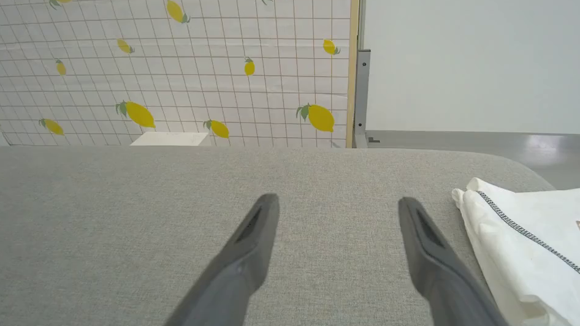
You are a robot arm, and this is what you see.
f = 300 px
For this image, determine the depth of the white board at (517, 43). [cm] 89.9 centimeters
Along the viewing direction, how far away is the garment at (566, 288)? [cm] 18.9 centimeters
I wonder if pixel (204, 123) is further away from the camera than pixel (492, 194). yes
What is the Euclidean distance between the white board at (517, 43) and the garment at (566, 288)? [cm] 101.1 centimeters
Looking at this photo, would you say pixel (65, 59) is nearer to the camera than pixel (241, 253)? no
